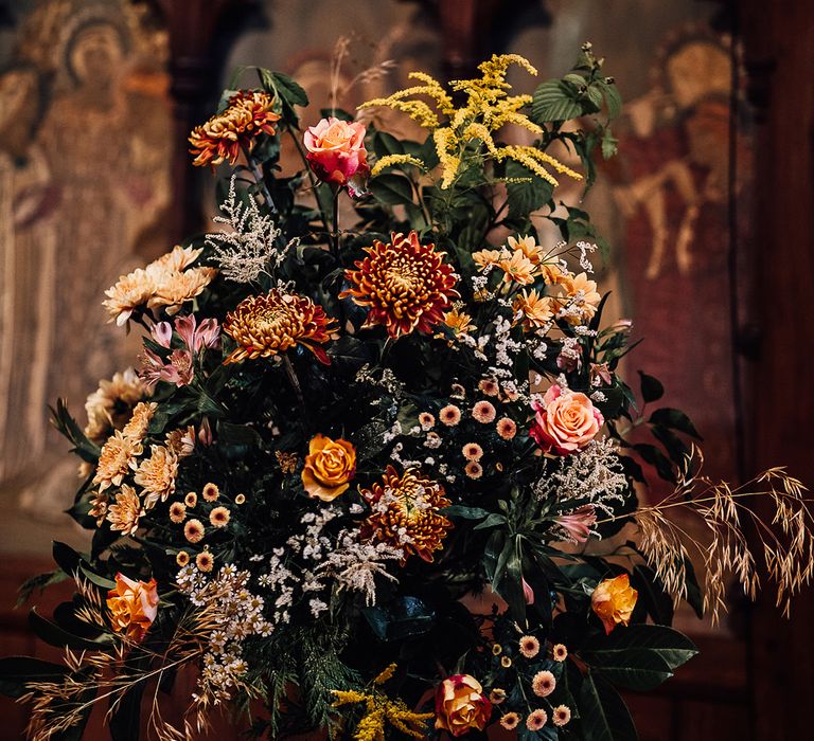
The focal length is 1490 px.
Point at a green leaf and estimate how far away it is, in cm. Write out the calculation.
Location: (638, 654)
Edges: (581, 657), (697, 651)
Span in pixels = √((697 − 581)² + (657 − 651)²) = 116 px
Actual span ≈ 10.1 cm
Depth = focal length × actual span / span in pixels = 1490 × 10.1 / 116 = 129.7 cm
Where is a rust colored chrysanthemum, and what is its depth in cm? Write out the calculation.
Location: (403, 285)
Edges: (344, 271), (459, 296)
Span in pixels = √((459 − 344)² + (296 − 271)²) = 118 px
Actual span ≈ 10.1 cm
Depth = focal length × actual span / span in pixels = 1490 × 10.1 / 118 = 127.5 cm
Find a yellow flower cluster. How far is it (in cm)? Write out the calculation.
Location: (473, 120)
Edges: (365, 103), (581, 177)
Span in pixels = √((581 − 365)² + (177 − 103)²) = 228 px
Actual span ≈ 21.7 cm
Depth = focal length × actual span / span in pixels = 1490 × 21.7 / 228 = 141.8 cm
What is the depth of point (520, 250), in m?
1.38
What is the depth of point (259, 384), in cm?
138.1
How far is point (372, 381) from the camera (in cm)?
132.7
